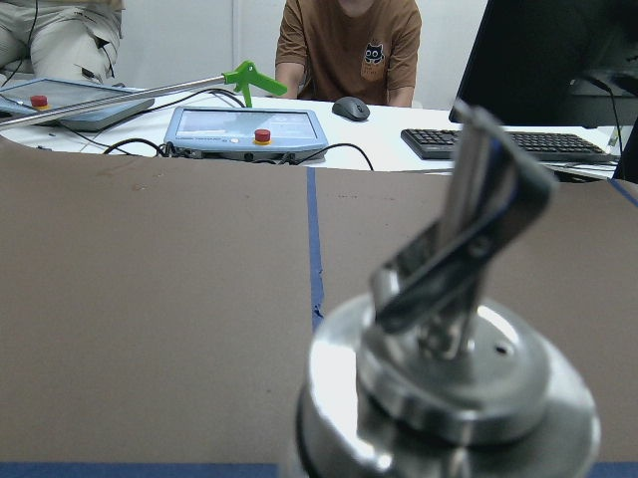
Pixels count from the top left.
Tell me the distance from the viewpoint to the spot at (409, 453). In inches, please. 5.2 in
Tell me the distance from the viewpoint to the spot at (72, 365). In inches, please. 11.1 in
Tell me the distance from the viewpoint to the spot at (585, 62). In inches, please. 26.3 in
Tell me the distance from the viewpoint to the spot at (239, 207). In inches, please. 18.7 in
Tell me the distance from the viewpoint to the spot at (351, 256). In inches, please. 16.3 in
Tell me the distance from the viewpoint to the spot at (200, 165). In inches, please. 21.7 in
